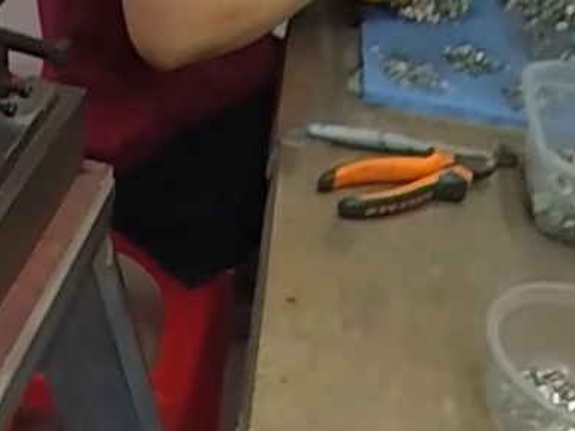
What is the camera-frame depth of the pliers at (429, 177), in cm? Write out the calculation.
Edges: (317, 188), (517, 163)
Actual span parallel to the image plane ≈ 16.3 cm
Span in pixels = √((517 - 317)² + (188 - 163)²) = 202 px
Focal length ≈ 870 px
Depth = focal length · actual span / span in pixels = 870 · 16.3 / 202 = 70.2 cm
